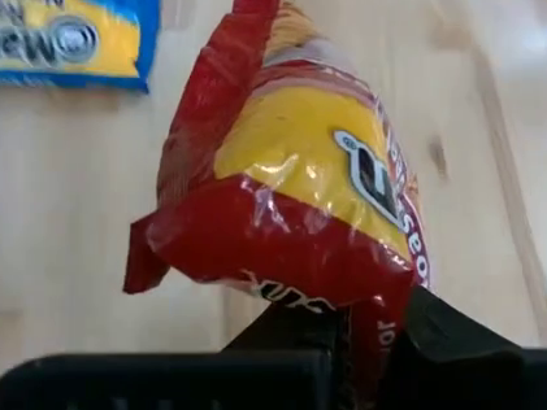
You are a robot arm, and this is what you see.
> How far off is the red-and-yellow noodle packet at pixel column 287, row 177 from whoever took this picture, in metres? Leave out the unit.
0.061
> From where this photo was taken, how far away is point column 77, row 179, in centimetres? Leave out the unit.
21.7
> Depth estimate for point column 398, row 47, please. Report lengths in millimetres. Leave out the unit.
247
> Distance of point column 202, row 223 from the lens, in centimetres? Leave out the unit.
6.0
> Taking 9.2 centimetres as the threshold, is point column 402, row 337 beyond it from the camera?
Nope.
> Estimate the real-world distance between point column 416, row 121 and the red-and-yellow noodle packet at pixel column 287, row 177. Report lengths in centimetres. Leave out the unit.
19.9
